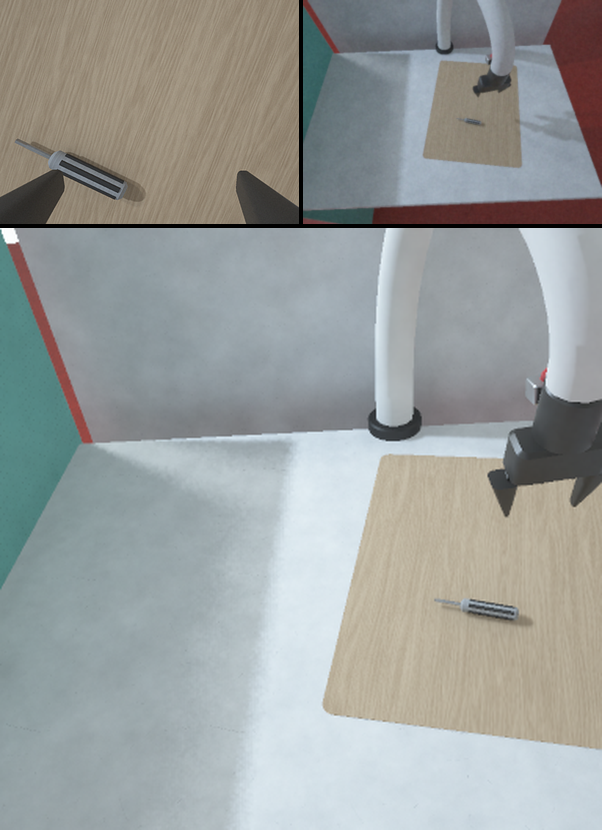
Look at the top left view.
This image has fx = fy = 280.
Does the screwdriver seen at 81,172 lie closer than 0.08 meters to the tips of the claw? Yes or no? no
